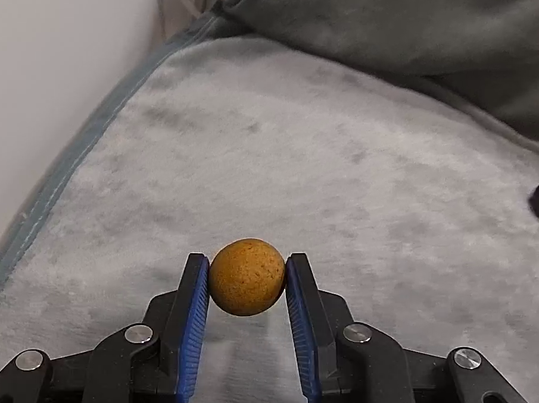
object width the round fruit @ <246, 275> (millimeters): 23
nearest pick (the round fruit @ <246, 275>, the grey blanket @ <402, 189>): round fruit
